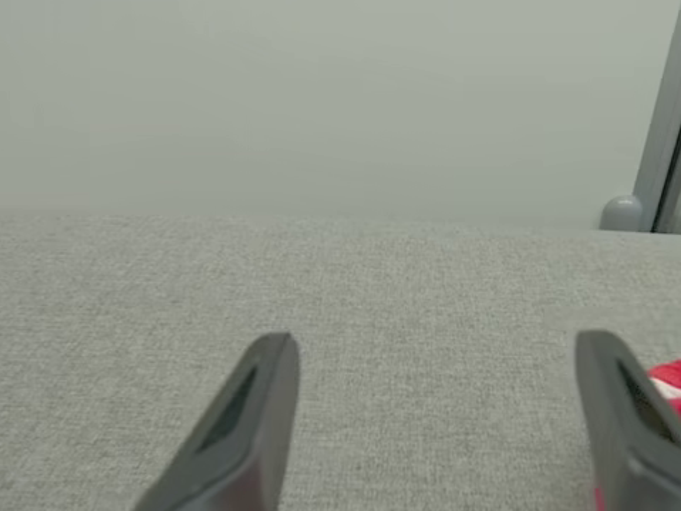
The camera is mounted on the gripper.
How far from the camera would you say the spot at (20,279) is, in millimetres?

316 mm

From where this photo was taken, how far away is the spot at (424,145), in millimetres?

672 mm

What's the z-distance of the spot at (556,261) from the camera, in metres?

0.322 m

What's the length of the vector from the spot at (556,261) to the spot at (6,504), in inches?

9.3 in

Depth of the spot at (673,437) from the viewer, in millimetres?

78 mm

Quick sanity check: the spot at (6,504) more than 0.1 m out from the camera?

yes

